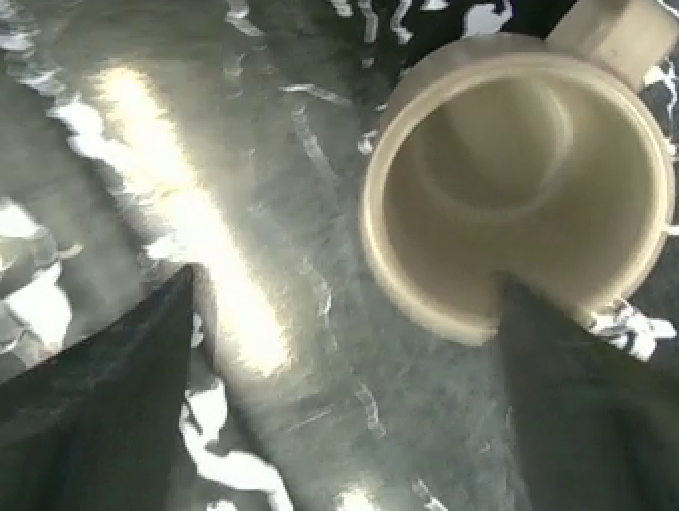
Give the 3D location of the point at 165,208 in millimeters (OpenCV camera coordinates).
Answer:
(-51, -14, 233)

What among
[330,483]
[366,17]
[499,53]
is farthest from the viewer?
[330,483]

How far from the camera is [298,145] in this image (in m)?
0.222

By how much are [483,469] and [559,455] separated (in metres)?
0.179

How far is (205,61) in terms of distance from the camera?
0.212 meters

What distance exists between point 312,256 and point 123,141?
64 mm

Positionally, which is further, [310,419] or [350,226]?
[310,419]

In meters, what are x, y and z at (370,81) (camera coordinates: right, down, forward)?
(0.009, -0.048, 0.212)

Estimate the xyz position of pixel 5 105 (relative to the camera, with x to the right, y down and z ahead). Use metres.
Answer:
(-0.095, -0.043, 0.222)

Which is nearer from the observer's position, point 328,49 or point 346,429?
point 328,49

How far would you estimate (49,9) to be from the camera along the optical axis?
208mm

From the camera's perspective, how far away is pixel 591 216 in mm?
188

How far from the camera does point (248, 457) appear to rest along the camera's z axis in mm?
274

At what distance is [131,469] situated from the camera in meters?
0.100

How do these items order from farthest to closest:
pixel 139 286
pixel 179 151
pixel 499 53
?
pixel 139 286 > pixel 179 151 > pixel 499 53

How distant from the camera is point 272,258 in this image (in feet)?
0.783

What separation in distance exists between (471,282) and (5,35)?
14.2cm

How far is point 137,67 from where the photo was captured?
0.214 metres

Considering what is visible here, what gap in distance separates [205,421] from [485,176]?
12.6cm

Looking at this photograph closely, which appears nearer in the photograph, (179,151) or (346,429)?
(179,151)

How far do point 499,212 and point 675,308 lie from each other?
68 millimetres

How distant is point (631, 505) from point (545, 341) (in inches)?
1.42

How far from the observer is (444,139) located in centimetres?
21.0
